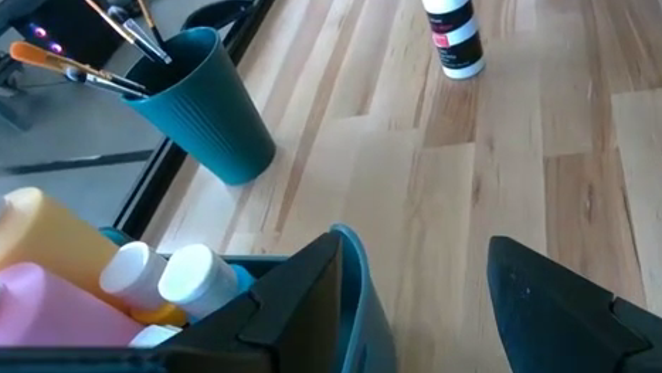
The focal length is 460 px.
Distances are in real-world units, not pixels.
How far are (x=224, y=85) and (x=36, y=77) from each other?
3.86 meters

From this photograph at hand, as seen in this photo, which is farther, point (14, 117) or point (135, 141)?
point (14, 117)

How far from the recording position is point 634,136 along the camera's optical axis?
0.26 metres

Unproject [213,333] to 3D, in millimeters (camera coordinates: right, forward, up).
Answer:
(-16, 64, -20)

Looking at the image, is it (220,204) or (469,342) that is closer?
(469,342)

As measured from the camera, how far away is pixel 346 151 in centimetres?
36.2

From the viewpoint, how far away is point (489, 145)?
30.4 cm

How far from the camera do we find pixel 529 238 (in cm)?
25.0

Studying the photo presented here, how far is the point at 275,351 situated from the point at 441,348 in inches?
7.72

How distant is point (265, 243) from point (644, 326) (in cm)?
29.1

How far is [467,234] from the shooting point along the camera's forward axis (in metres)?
0.27

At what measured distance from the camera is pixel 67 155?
2584mm

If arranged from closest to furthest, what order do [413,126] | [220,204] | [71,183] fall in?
[413,126], [220,204], [71,183]

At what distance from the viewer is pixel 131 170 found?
2.20m

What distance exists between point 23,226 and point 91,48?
3.47 metres

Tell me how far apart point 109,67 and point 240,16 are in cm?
303.0

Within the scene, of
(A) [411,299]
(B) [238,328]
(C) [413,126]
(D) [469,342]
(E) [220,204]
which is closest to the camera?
(B) [238,328]

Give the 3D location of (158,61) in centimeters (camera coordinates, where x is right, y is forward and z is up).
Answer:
(-12.9, 35.7, 9.4)

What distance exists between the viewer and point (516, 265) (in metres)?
0.09

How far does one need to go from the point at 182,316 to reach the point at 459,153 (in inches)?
7.84

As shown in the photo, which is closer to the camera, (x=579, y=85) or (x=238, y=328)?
(x=238, y=328)

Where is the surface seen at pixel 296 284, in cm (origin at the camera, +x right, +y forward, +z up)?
(-0.6, 7.9, -1.6)

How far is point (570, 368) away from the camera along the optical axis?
6.7 centimetres
